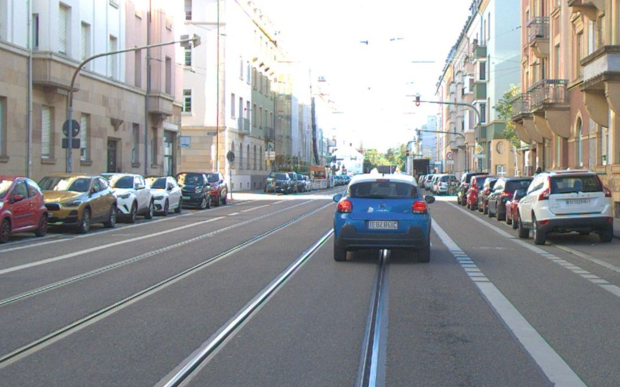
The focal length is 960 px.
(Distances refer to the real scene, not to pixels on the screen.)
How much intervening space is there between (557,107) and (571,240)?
18.6m

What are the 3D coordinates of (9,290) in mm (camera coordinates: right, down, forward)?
(-3931, 1218, 13245)

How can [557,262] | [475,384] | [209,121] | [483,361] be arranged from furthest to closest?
[209,121] > [557,262] > [483,361] > [475,384]

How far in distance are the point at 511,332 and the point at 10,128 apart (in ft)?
85.7

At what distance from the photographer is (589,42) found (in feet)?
117

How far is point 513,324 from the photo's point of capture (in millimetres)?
9743

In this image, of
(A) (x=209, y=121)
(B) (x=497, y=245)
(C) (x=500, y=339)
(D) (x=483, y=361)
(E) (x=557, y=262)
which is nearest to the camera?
(D) (x=483, y=361)

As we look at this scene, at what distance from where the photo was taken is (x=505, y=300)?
38.2 ft

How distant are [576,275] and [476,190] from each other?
28.7m

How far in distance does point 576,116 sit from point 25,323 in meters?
32.1

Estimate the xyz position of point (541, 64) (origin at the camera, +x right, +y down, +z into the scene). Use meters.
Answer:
(11.58, -6.17, 47.03)

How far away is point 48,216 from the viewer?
1012 inches

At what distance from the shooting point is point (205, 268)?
15.7 m

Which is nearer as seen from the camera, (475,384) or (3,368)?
(475,384)

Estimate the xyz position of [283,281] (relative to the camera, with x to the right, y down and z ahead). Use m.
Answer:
(-0.37, 1.21, 13.99)

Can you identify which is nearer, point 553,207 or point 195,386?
point 195,386

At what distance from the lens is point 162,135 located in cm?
5260

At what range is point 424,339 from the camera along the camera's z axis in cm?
888

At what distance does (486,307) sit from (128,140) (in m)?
36.9

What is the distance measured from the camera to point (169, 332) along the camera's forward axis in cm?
958

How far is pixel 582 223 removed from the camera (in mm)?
21312

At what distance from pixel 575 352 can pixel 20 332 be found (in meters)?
5.40

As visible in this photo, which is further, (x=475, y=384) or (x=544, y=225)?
(x=544, y=225)
